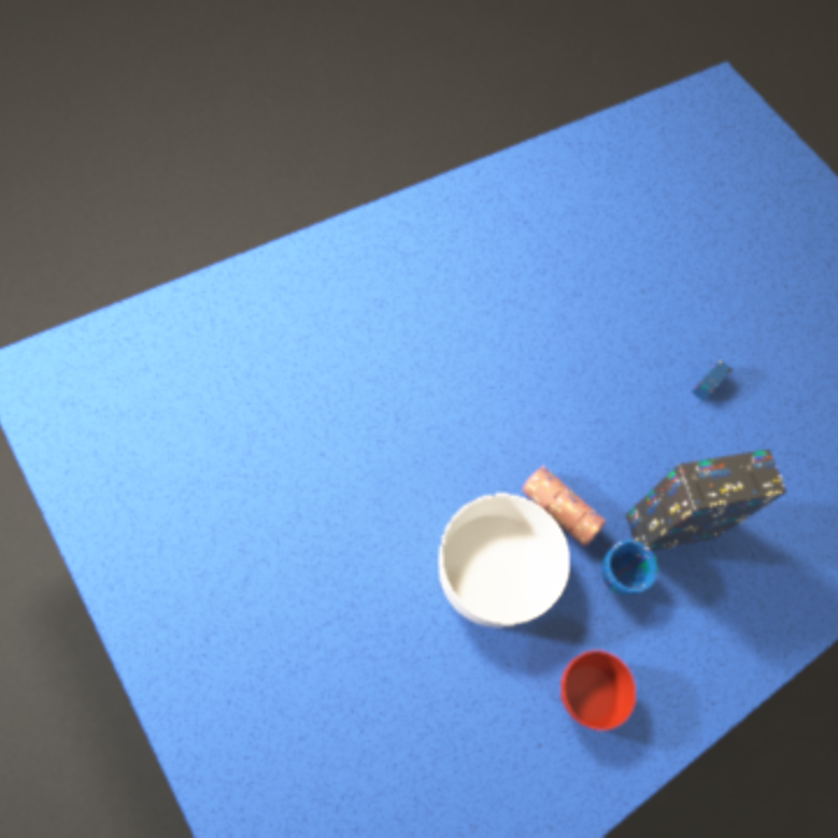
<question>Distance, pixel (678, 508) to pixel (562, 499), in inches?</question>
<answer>Approximately 7.6 inches</answer>
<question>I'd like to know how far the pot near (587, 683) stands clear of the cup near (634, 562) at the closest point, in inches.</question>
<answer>Approximately 3.7 inches</answer>
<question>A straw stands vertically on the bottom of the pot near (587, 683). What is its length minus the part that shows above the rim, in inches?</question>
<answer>Approximately 2.2 inches</answer>
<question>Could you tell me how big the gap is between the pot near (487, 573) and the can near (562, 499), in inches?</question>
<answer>Approximately 1.2 inches</answer>
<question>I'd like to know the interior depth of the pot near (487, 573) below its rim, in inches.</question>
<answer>Approximately 2.9 inches</answer>
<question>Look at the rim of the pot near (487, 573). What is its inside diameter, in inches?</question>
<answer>Approximately 7.3 inches</answer>
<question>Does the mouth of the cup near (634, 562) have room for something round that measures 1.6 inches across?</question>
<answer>Yes</answer>
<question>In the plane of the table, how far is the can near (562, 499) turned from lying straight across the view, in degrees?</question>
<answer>Approximately 44°</answer>
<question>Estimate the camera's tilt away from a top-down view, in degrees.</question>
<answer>Approximately 25°</answer>
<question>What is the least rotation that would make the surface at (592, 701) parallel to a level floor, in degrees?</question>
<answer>Approximately 0°</answer>
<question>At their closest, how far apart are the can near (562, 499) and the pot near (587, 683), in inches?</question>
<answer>Approximately 6.5 inches</answer>
